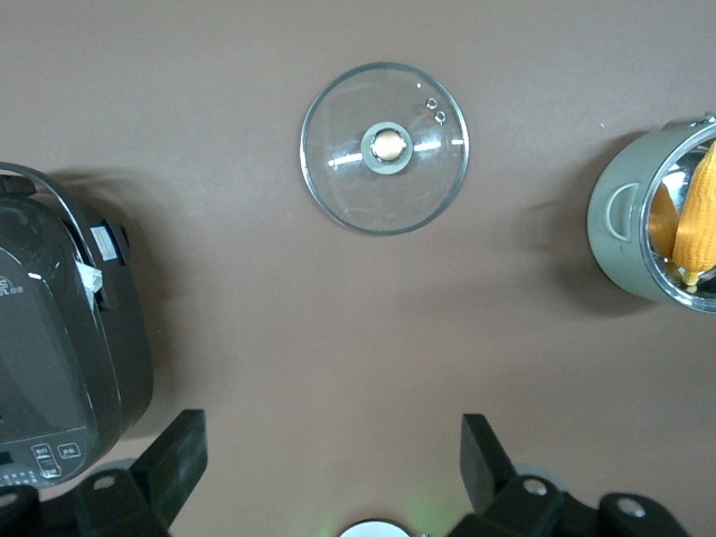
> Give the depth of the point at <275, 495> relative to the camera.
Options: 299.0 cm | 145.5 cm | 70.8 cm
70.8 cm
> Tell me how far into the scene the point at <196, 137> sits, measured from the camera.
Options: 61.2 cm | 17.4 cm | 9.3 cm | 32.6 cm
61.2 cm
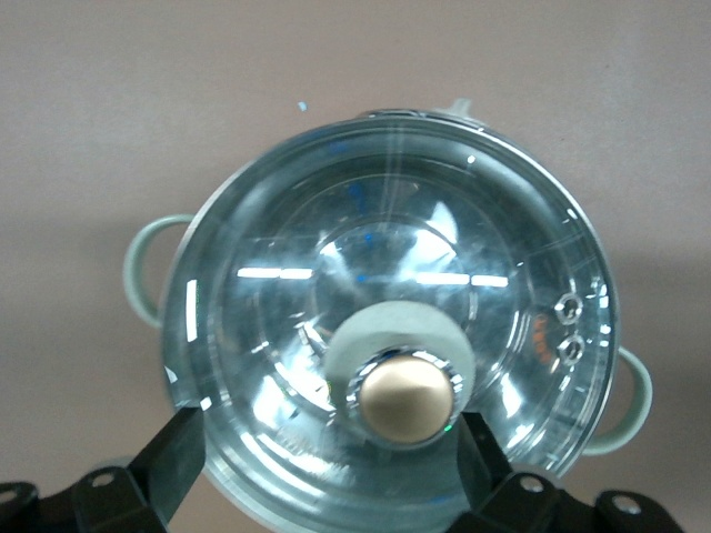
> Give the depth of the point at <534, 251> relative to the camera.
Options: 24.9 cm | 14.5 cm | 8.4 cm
24.9 cm
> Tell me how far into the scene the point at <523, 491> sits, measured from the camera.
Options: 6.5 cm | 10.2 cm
10.2 cm
